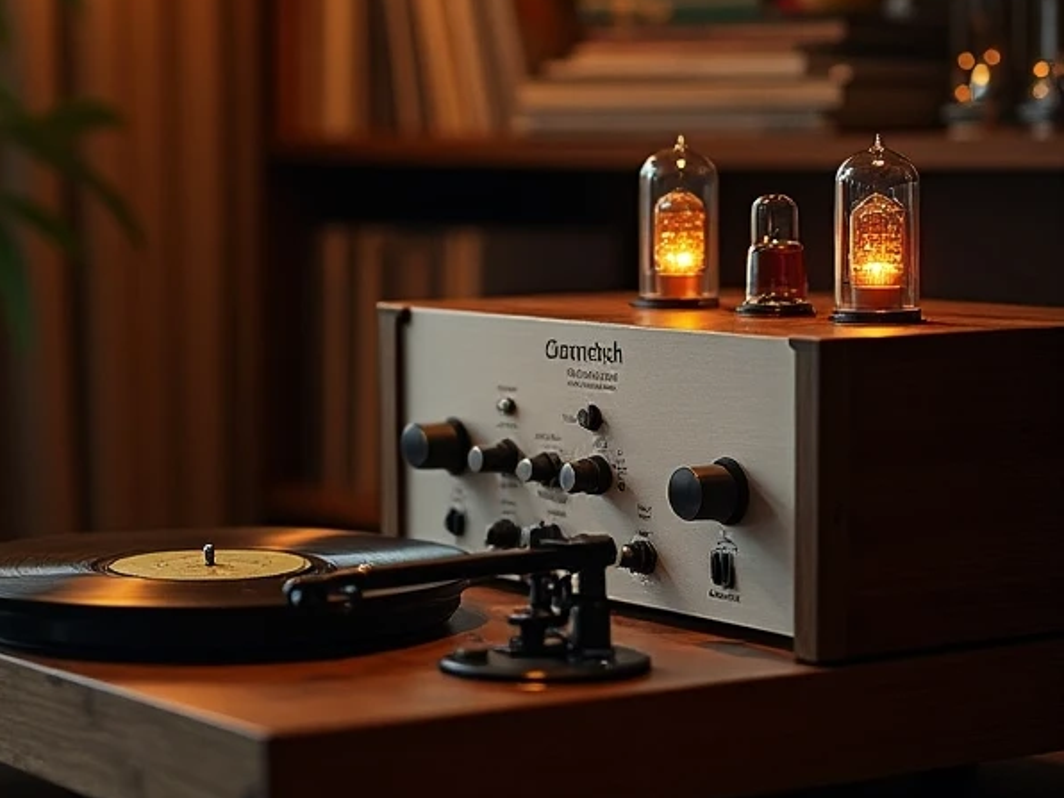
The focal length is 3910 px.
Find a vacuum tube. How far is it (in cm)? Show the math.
Location: (877, 238)
Edges: (877, 138), (877, 320)
Span in the image = 320 - 138 = 182 px
Real span ≈ 11.4 cm
Distance = focal length * real span / span in the image = 3910 * 11.4 / 182 = 244.9 cm
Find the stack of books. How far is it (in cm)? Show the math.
Location: (731, 66)
Edges: (529, 77), (941, 66)
Span in the image = sqrt((941 - 529)^2 + (77 - 66)^2) = 412 px
Real span ≈ 34.5 cm
Distance = focal length * real span / span in the image = 3910 * 34.5 / 412 = 327.4 cm
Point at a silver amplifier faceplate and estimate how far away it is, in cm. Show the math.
Location: (631, 438)
Edges: (404, 361), (791, 522)
Span in the image = sqrt((791 - 404)^2 + (522 - 361)^2) = 419 px
Real span ≈ 25.6 cm
Distance = focal length * real span / span in the image = 3910 * 25.6 / 419 = 238.9 cm
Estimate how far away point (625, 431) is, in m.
2.396
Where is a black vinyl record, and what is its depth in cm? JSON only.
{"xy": [188, 595], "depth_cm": 224.5}
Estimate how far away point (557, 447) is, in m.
2.454
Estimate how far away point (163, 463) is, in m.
3.827
